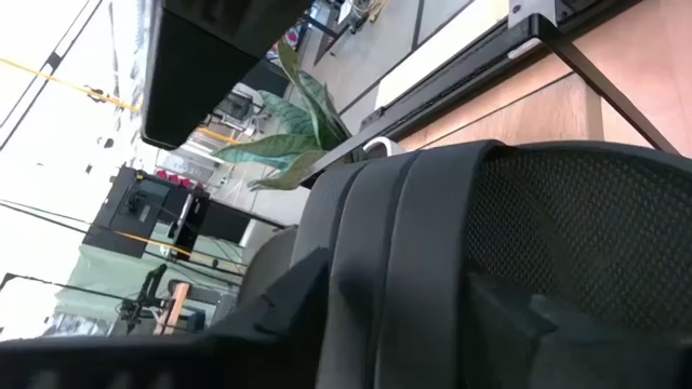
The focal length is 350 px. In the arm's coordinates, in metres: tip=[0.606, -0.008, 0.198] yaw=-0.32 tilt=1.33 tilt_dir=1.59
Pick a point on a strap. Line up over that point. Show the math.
Strap: at (434, 238)
Where the gripper would land: (381, 258)
Offset right in the picture ≈ 0.023 m
Offset up in the picture ≈ -0.010 m, ignoring height (the point only appears above the landing spot because of the viewpoint)
Picture right, in the arm's axes = (cos(yaw), sin(yaw)) = (cos(-0.32), sin(-0.32)) = (0.949, -0.315)
Picture up, in the arm's axes = (-sin(yaw), cos(yaw)) = (0.315, 0.949)
Move = offset right × picture right + offset up × picture up = 0.023 × (0.949, -0.315) + (-0.010) × (0.315, 0.949) = (0.019, -0.017) m
New position = tip + move = (0.606, -0.008) + (0.019, -0.017) = (0.625, -0.025) m
Length of the move = √(0.019² + (-0.017)²) = 0.025 m
Lined up before moving (within 0.02 m)? 0.025 ≥ 0.02, so no
